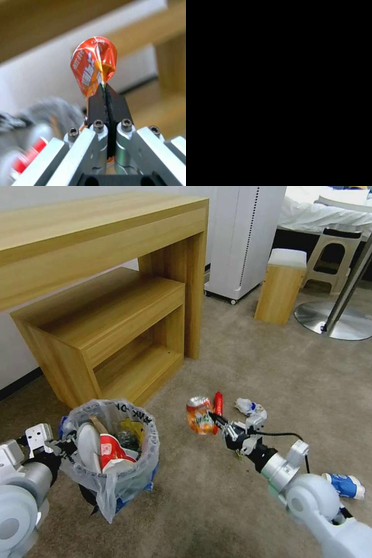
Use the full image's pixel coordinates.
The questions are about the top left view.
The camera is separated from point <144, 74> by 116.1 centimeters.
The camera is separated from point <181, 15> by 48.7 centimeters.
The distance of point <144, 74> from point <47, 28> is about 87.6 centimeters.
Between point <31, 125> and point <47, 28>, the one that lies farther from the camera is point <47, 28>.
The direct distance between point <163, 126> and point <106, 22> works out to 75.1 centimeters.
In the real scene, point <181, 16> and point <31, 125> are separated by 62.4 centimeters, point to point.
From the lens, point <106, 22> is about 103.8 centimeters away.
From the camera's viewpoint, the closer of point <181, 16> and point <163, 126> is point <181, 16>.
